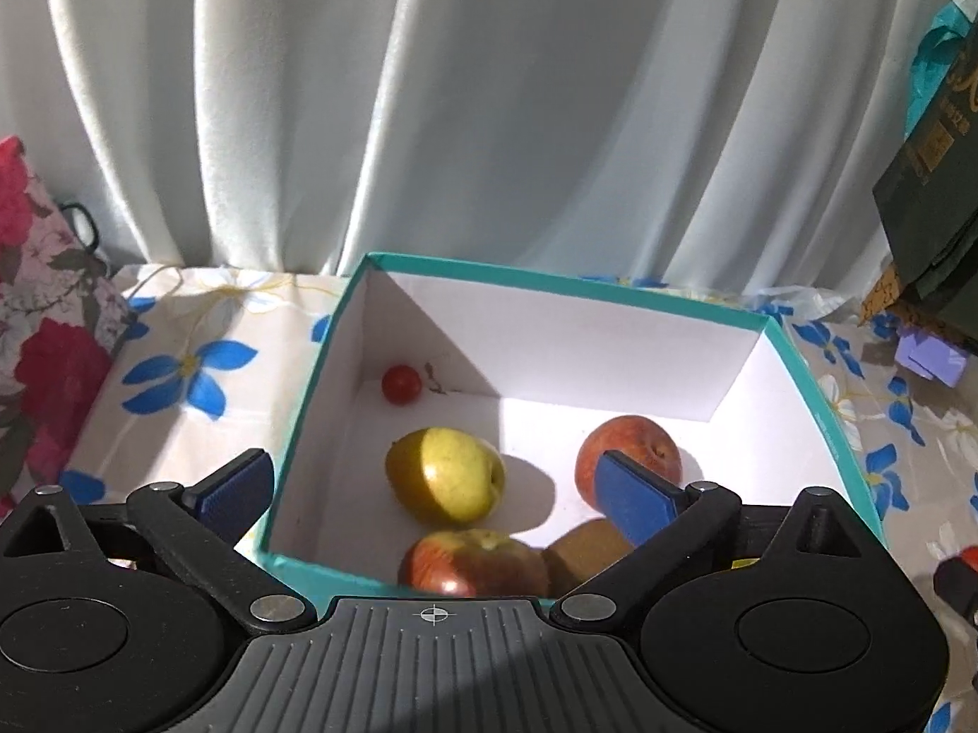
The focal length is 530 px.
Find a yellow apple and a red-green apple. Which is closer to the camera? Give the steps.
Yellow apple: pixel (447, 483), depth ~ 26.2 cm
Red-green apple: pixel (474, 564), depth ~ 21.1 cm
Depths: 21.1 < 26.2
Closer: red-green apple
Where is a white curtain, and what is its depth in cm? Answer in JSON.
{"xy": [431, 73], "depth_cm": 36.8}
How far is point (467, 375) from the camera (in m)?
0.377
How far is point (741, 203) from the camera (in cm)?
47.6
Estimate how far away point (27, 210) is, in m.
0.293
